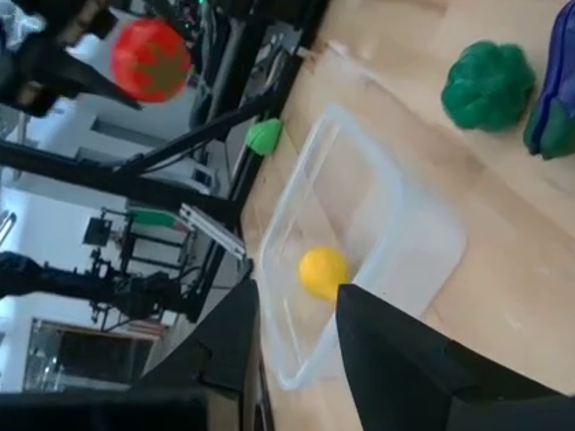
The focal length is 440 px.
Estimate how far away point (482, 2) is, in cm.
31.1
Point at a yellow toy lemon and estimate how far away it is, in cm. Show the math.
Location: (323, 268)
Edges: (309, 292), (338, 250)
Size in pixels = √((338 - 309)² + (292 - 250)²) = 51 px
True size ≈ 4.3 cm
Depth = focal length × true size / size in pixels = 440 × 4.3 / 51 = 37.1 cm
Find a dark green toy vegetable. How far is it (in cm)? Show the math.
Location: (490, 78)
Edges: (483, 129), (493, 43)
Size in pixels = √((493 - 483)² + (129 - 43)²) = 87 px
True size ≈ 4.6 cm
Depth = focal length × true size / size in pixels = 440 × 4.6 / 87 = 23.3 cm
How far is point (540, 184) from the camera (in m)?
0.234
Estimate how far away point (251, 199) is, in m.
0.778
